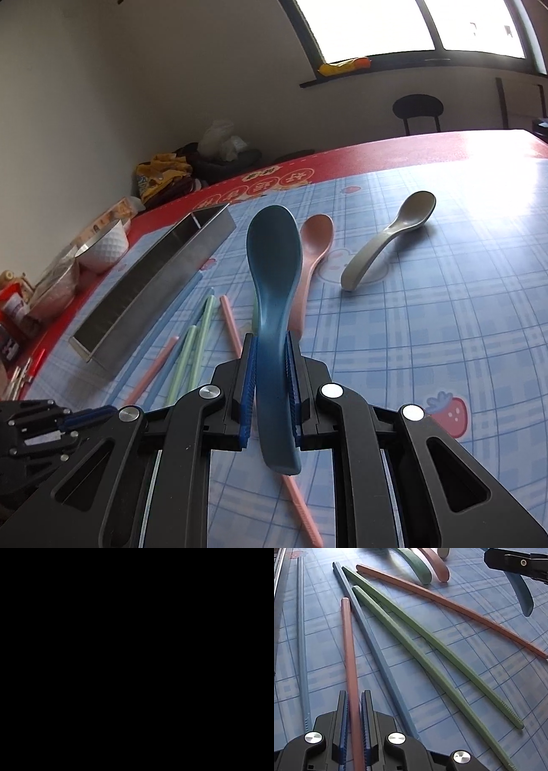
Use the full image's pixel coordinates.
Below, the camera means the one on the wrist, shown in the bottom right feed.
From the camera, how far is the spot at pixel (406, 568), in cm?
about 23.2 cm
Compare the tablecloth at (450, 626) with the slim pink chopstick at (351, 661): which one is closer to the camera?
the slim pink chopstick
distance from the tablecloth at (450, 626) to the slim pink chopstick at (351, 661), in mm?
about 94 mm
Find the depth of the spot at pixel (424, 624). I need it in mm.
about 182 mm
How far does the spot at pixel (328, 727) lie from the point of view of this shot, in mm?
about 83 mm
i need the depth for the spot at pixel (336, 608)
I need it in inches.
about 6.8 in
